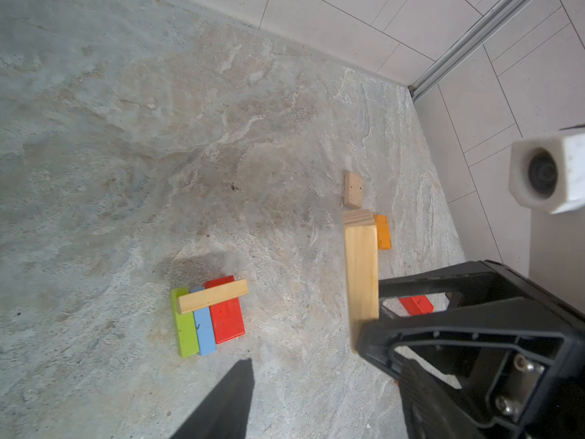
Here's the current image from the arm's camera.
(1) Assuming they are the same real size, which would fill more of this camera's frame, the light blue block at <204, 324> or the orange block at <383, 224>?
Solution: The light blue block.
(2) Suppose you skip the orange block at <383, 224> except when it is farther from the camera than the red block at <226, 316>. Do you skip the orange block at <383, 224>?
Solution: No.
(3) Reading the image from its top edge downward, does the red block at <226, 316> come after the orange block at <383, 224>?
Solution: Yes.
(4) If a sideways scanning beam hits the orange block at <383, 224> after the light blue block at <204, 324>, is it travelling toward the right or left?
Solution: Right.
(5) If the red block at <226, 316> is towed to the right on screen, is it being pulled toward the orange block at <383, 224>?
Solution: Yes.
